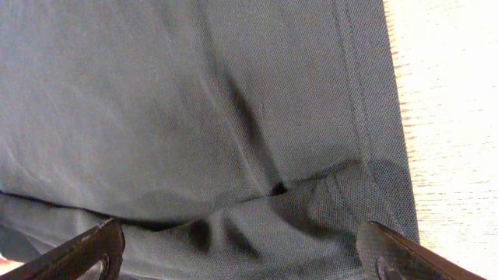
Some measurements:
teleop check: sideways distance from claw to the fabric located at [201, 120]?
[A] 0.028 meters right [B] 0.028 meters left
B
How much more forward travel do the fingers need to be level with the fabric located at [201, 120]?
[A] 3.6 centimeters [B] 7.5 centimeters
B
